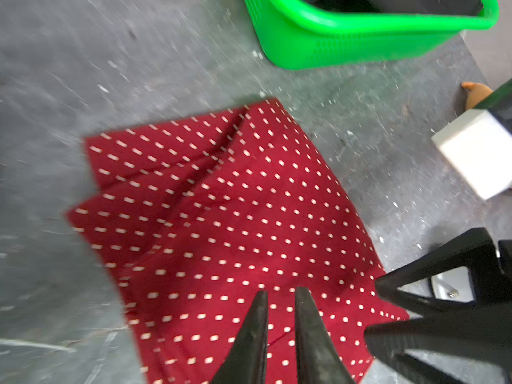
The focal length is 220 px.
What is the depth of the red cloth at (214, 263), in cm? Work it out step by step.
Actual size ≈ 19.7 cm
Edges: (126, 306), (348, 199)
Size in the image = √((348 - 126)² + (306 - 199)²) = 246 px
Depth = focal length · actual size / size in the image = 220 · 19.7 / 246 = 17.6 cm
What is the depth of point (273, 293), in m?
0.17
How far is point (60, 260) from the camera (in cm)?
15.9
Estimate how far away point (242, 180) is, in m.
0.19
